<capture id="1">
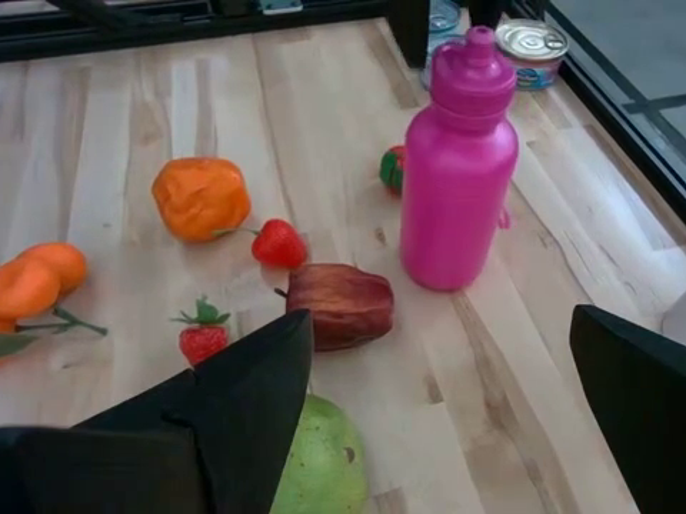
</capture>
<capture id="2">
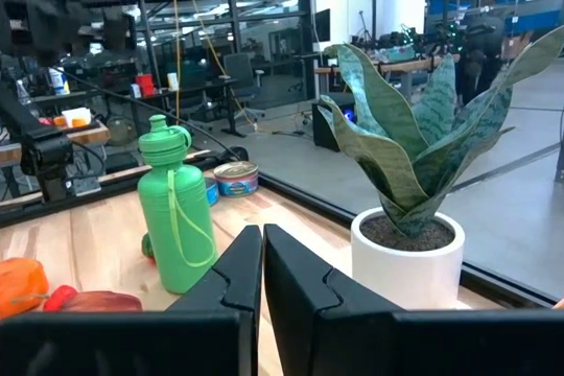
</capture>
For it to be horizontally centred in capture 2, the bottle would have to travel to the right.
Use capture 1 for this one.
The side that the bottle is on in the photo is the right.
